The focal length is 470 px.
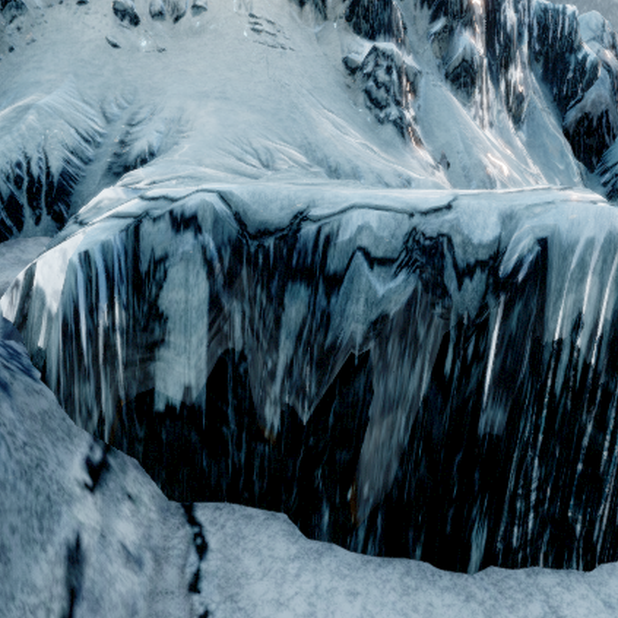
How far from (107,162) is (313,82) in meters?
2.31

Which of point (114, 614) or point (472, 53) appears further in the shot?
point (472, 53)

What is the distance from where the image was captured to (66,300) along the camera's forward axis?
1.41 m

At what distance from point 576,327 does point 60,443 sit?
1794 millimetres

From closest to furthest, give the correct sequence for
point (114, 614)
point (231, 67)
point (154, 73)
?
point (114, 614)
point (154, 73)
point (231, 67)

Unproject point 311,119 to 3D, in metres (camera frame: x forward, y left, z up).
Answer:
(3.74, -0.02, 1.59)

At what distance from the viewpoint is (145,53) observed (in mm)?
3832

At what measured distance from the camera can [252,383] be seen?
1.72 m

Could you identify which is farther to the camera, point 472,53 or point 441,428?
point 472,53

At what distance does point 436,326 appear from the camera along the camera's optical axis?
5.18ft

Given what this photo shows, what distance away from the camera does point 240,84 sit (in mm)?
3819

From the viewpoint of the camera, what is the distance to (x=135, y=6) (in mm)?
3968

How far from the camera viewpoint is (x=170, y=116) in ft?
10.5

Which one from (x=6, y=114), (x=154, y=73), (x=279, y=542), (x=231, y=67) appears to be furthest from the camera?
(x=231, y=67)

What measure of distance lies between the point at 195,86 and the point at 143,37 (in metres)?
0.87

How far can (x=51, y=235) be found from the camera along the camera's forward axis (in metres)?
2.51

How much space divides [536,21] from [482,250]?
8.42 m

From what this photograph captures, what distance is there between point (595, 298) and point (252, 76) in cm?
338

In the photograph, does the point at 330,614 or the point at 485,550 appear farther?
the point at 485,550

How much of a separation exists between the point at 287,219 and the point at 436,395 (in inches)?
31.4

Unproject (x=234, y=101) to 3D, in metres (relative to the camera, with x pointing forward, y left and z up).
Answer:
(3.59, 0.61, 1.69)

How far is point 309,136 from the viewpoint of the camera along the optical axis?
349cm

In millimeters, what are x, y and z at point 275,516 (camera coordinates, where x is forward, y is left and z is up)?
(1859, 132, -767)
